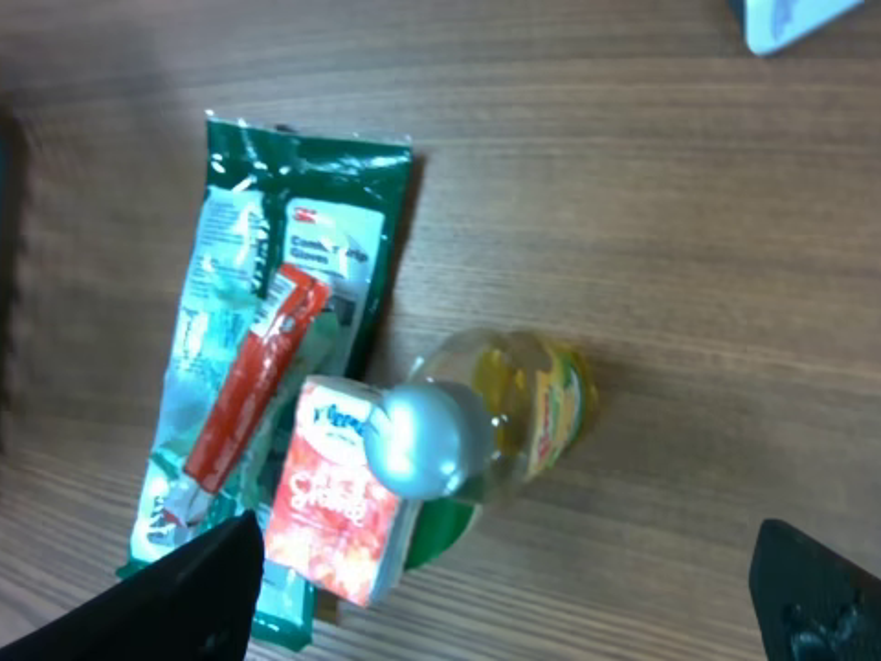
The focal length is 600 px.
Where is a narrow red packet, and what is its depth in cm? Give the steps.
Position in the image: (338, 535)
Endpoints: (324, 588), (373, 392)
Span in pixels = sqrt((373 - 324)^2 + (588 - 392)^2) = 202 px
Real span: about 7.7 cm
Distance = focal length * real span / span in pixels = 600 * 7.7 / 202 = 22.9 cm
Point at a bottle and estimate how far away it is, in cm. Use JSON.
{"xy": [489, 412], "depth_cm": 17.6}
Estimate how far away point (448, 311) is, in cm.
32.9
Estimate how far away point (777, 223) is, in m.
0.282
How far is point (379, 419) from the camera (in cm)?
15.5
